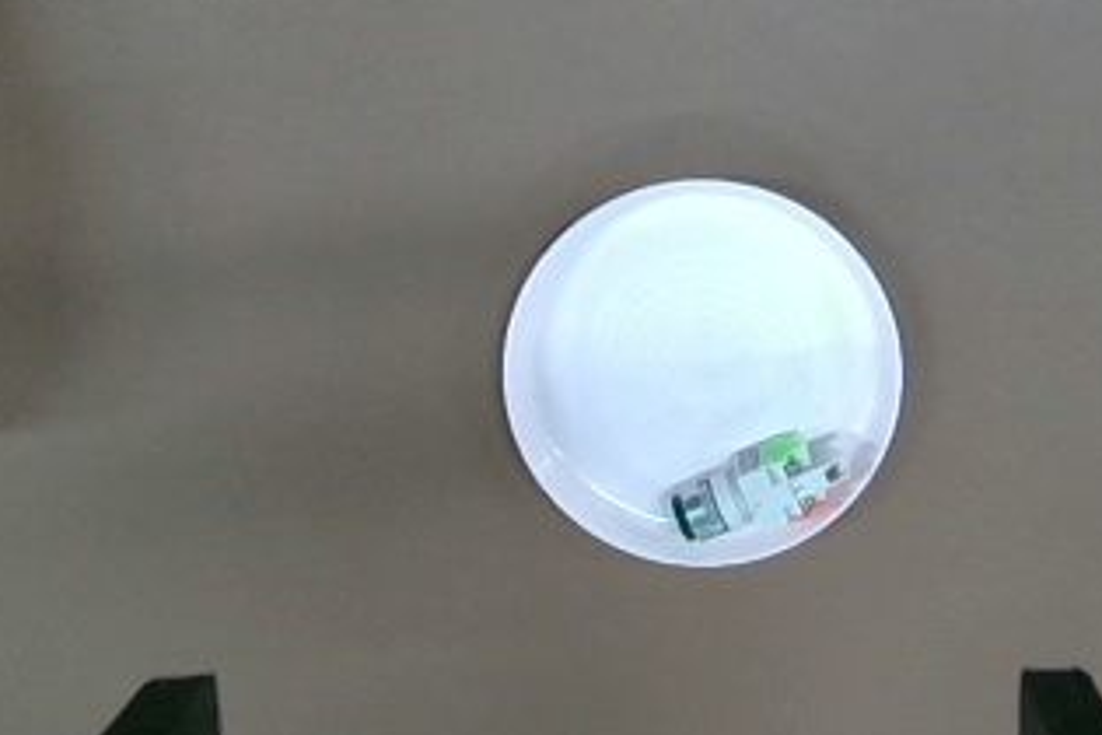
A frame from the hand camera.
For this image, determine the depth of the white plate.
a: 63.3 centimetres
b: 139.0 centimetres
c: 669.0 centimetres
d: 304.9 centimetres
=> a
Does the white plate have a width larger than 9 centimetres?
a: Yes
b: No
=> a
